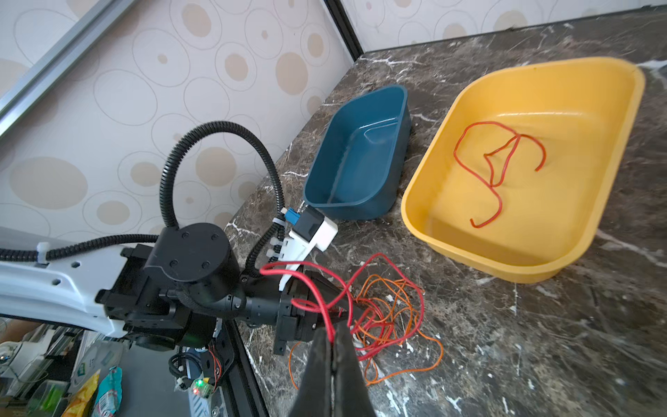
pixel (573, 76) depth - 26.1 cm
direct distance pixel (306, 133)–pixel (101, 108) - 44.4 cm
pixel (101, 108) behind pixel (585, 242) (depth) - 30.8 cm
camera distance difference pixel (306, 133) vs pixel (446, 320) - 40.4 cm
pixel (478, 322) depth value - 24.2 cm
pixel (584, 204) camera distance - 22.9 cm
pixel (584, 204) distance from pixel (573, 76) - 14.0 cm
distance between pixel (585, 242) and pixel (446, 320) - 14.0 cm
